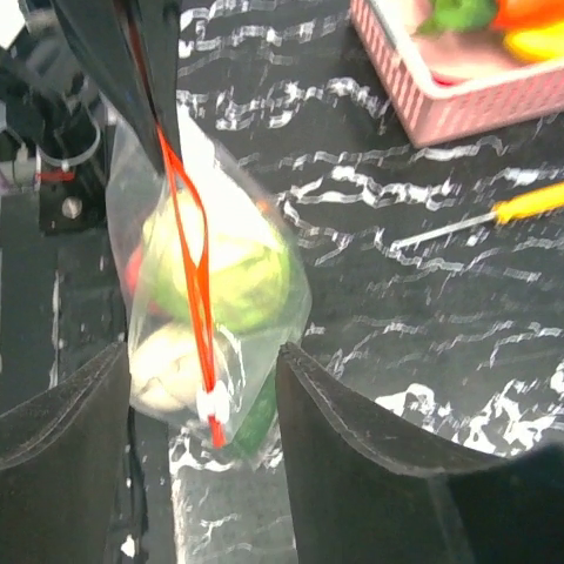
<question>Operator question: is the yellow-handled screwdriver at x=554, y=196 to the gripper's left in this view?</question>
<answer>no</answer>
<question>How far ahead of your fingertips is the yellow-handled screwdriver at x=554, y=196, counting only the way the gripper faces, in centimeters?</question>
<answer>~25.5 centimeters</answer>
